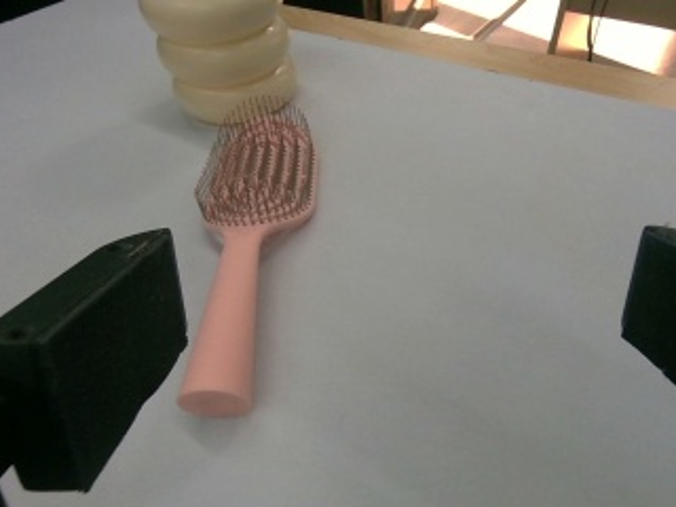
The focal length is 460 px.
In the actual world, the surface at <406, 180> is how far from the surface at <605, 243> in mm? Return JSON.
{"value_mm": 130}
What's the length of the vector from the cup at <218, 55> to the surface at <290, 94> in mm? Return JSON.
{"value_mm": 71}
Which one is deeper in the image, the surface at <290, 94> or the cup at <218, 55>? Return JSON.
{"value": "surface at <290, 94>"}
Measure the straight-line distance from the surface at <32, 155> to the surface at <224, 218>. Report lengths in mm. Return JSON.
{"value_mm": 209}
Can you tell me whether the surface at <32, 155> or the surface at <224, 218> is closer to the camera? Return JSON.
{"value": "surface at <224, 218>"}
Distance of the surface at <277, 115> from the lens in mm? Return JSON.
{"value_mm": 380}
